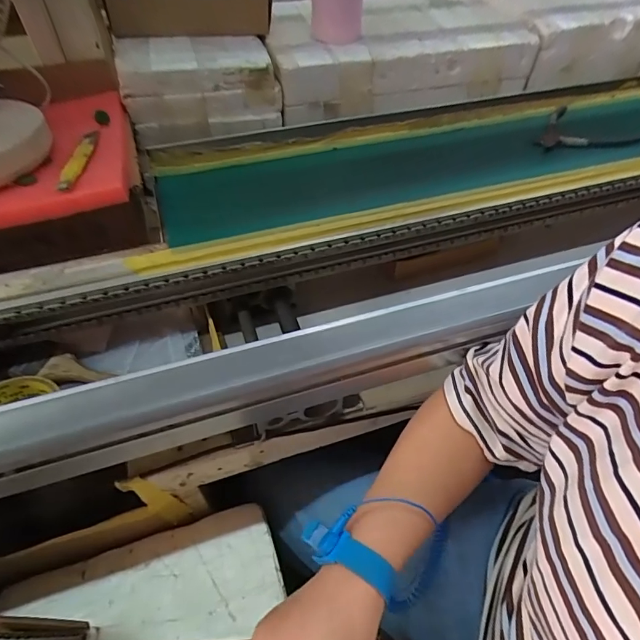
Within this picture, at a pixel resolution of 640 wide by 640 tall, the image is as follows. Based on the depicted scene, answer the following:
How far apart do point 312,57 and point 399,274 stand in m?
0.354

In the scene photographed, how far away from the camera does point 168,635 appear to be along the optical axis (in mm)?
426

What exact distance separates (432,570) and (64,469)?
332mm

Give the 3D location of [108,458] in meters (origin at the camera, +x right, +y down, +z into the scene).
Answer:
(-0.165, 0.108, 0.339)

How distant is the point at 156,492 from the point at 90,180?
326 mm

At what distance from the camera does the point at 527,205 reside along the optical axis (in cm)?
51.4

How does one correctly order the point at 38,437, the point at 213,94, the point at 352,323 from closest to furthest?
the point at 38,437
the point at 352,323
the point at 213,94

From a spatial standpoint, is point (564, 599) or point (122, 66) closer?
point (564, 599)

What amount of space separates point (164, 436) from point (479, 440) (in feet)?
0.836

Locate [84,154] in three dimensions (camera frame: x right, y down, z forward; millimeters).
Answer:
(-261, -182, 478)

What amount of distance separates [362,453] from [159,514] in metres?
0.240

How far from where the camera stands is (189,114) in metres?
0.617

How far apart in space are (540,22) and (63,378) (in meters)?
0.906

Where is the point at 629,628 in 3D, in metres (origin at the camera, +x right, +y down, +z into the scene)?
(0.136, 0.136, 0.190)

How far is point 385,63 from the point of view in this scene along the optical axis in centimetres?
66.5

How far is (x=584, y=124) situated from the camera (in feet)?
2.055

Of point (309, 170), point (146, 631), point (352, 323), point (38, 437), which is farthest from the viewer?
point (309, 170)

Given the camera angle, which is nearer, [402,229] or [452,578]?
[452,578]

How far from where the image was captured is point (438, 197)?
49.3 centimetres

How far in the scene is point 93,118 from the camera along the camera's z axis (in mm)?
541

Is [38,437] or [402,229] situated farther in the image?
[402,229]

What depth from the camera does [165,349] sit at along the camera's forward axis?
470mm

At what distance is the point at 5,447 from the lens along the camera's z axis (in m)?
0.304
